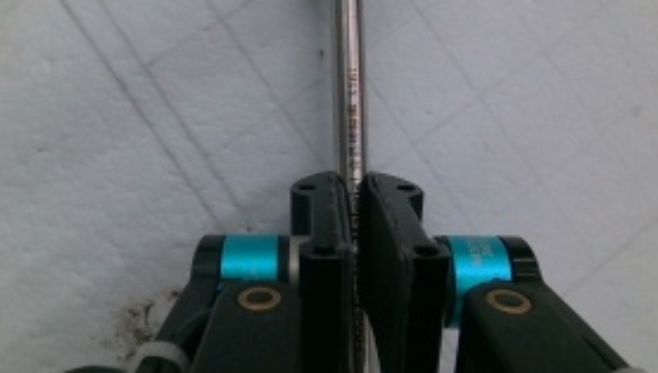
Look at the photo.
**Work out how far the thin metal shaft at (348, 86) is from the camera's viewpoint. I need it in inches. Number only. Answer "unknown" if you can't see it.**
3.7

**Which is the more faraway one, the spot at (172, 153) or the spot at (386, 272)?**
spot at (172, 153)

